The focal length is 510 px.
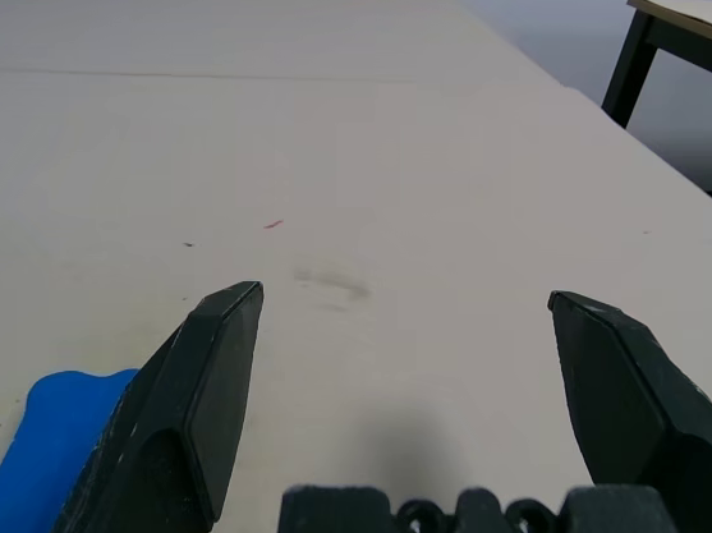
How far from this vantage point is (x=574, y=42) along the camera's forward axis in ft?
3.565

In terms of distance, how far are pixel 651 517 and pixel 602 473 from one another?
0.037 meters

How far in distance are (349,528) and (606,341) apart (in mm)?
63

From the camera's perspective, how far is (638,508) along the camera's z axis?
6.0 cm

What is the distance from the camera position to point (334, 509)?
2.37 inches

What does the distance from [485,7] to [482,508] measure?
113.8 cm

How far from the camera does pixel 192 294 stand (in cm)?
19.4

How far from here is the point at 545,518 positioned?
0.202 ft

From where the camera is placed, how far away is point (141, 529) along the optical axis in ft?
0.227

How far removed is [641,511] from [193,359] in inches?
2.71

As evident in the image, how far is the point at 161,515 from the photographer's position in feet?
0.246

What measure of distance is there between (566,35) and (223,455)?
122.2cm

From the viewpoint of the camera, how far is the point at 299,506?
0.061 meters

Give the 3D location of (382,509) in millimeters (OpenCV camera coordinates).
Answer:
(3, 29, 60)

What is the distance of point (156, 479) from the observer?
74 millimetres

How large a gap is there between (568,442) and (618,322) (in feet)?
0.216

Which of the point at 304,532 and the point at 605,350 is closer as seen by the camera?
the point at 304,532

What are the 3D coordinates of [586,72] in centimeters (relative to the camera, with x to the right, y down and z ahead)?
(52.7, -44.5, 112.9)

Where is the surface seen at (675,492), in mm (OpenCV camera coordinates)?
(51, 36, 77)
